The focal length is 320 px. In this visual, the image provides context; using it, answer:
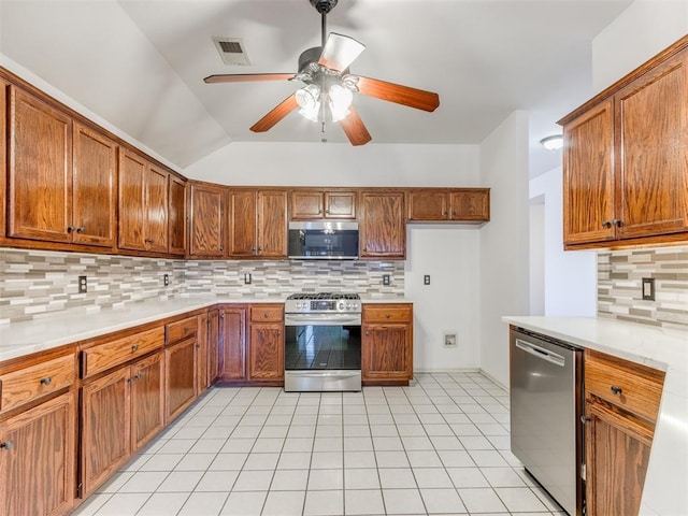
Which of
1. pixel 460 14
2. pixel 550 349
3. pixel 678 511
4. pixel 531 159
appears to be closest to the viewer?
pixel 678 511

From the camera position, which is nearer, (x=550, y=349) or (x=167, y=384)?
(x=550, y=349)

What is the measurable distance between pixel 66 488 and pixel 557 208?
5829 millimetres

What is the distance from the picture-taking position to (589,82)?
2529 millimetres

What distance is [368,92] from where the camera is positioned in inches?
69.9

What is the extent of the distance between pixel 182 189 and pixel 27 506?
8.46 ft

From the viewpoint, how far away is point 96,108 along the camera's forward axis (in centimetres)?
227

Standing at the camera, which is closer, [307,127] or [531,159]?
[307,127]

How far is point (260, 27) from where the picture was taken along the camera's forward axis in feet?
6.44

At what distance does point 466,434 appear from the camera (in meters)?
2.30

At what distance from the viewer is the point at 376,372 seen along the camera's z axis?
10.4 feet

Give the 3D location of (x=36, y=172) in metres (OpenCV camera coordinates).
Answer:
(-1.54, -0.43, 1.61)

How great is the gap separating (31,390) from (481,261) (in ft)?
12.2

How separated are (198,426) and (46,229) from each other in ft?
5.47

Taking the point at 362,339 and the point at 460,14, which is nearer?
the point at 460,14

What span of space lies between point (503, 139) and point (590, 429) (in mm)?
2679

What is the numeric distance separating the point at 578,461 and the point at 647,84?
5.59 ft

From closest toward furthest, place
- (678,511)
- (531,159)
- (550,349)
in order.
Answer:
(678,511) → (550,349) → (531,159)

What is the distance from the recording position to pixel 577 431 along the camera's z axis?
144 cm

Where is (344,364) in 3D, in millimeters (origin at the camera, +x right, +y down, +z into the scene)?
(5, 1037, 3127)

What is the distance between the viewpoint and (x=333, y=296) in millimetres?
3289

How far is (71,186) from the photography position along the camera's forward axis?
5.99ft

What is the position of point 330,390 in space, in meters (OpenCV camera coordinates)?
(-0.13, 1.27, 3.09)
